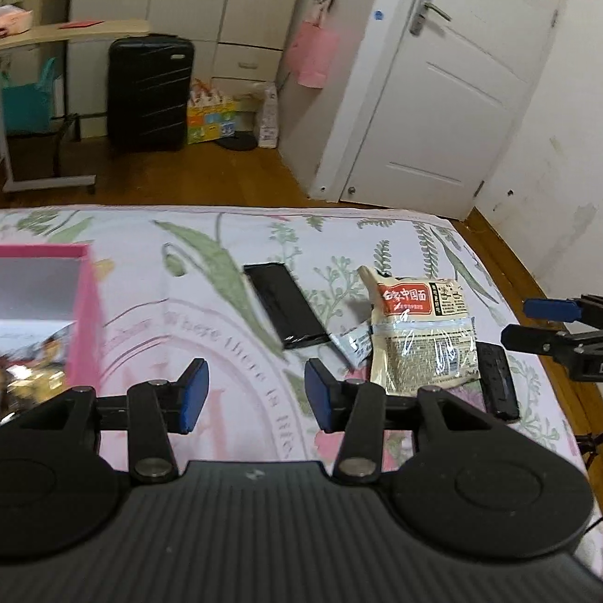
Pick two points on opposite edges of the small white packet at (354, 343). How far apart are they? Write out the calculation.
Actual size ≈ 4.0 cm
Opposite edges: (349, 330), (362, 364)
Size in pixels = √((362 − 349)² + (364 − 330)²) = 36 px
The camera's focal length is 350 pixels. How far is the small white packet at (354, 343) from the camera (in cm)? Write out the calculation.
Depth = focal length × actual size / size in pixels = 350 × 4.0 / 36 = 38.9 cm
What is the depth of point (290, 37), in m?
1.411
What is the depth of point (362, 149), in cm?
130.6
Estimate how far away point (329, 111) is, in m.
1.223
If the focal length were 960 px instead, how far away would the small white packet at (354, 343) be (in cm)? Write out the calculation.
Depth = focal length × actual size / size in pixels = 960 × 4.0 / 36 = 106.7 cm
